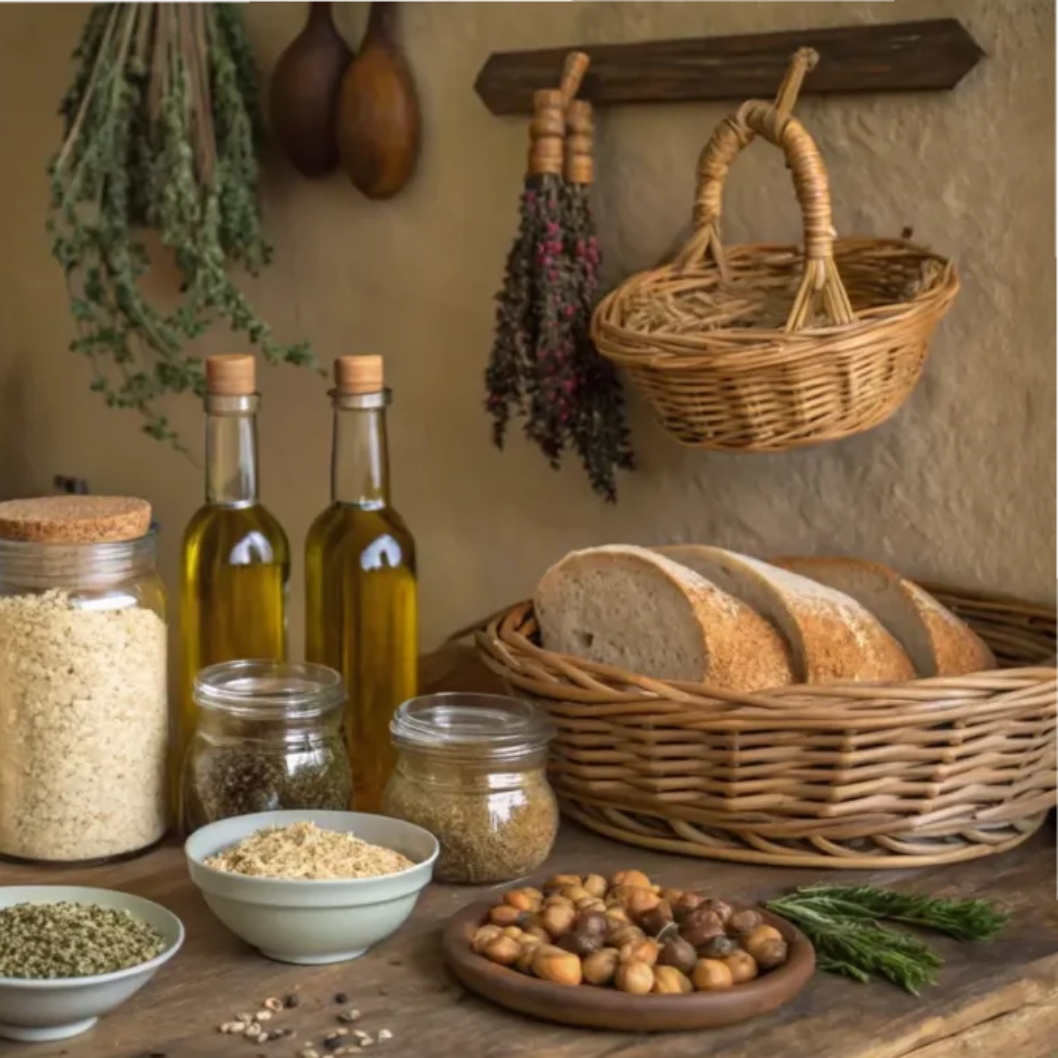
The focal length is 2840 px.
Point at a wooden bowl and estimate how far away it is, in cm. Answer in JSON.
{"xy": [619, 1001], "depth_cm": 140.5}
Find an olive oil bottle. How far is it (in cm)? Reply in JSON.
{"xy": [229, 549], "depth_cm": 166.1}
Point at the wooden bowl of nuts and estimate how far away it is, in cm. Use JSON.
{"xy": [627, 955], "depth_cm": 143.4}
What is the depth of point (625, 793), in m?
1.636
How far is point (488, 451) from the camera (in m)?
2.071
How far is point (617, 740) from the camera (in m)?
1.622
